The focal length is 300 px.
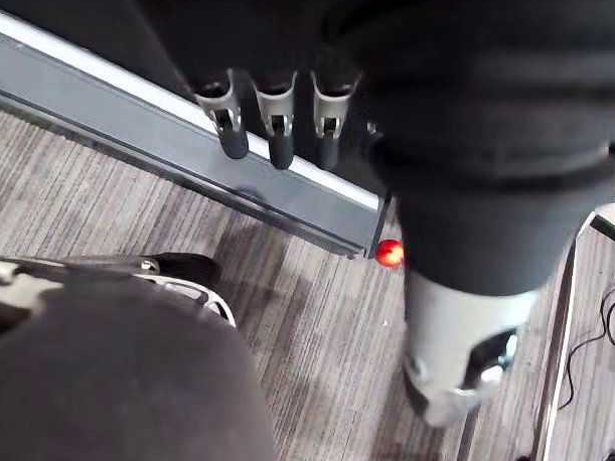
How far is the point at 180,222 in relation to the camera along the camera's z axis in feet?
1.793

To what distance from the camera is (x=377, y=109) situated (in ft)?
0.202

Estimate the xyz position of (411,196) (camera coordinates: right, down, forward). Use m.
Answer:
(0.022, -0.007, 0.066)

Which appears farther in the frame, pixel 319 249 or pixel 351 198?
pixel 319 249

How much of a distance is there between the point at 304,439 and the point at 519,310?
610 millimetres

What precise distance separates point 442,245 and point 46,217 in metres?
0.616

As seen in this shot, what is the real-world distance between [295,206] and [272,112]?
0.308 m

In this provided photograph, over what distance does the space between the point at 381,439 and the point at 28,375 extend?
65.7cm

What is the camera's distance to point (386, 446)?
596 mm

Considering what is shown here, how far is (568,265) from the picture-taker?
621 millimetres

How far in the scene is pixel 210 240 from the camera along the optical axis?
0.557m

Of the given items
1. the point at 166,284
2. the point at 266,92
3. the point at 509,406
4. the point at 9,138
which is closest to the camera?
the point at 266,92

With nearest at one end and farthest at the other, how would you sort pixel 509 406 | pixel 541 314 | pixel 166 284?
1. pixel 166 284
2. pixel 509 406
3. pixel 541 314

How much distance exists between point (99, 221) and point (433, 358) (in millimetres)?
573

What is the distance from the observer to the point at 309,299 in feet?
1.941

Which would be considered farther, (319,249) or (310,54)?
(319,249)

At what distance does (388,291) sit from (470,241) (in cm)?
60.5

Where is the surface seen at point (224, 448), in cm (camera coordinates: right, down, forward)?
(-3.4, 8.9, 12.5)

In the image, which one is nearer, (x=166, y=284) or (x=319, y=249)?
(x=166, y=284)

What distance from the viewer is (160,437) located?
10.4cm

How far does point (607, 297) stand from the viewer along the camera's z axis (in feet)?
2.659

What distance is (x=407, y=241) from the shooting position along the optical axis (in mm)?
76

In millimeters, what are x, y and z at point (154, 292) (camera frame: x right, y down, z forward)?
(-87, 35, 175)
